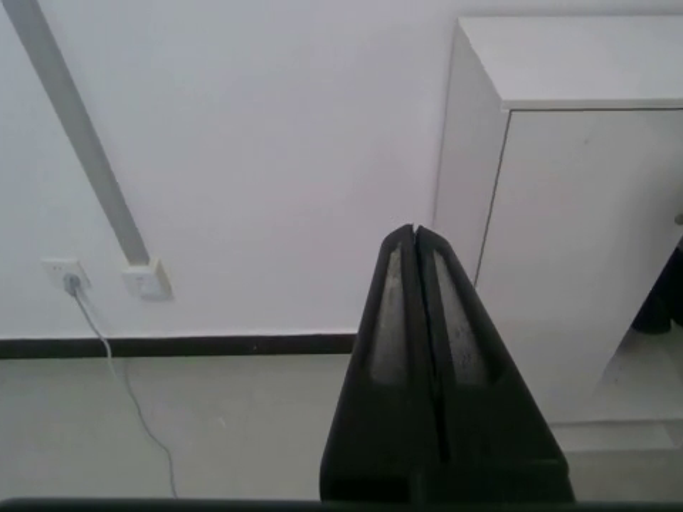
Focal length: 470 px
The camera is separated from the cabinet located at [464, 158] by 0.589 m.
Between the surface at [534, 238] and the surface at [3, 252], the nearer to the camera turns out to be the surface at [534, 238].
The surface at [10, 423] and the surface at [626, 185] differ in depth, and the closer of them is the surface at [626, 185].
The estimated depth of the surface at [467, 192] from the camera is 0.577 m.
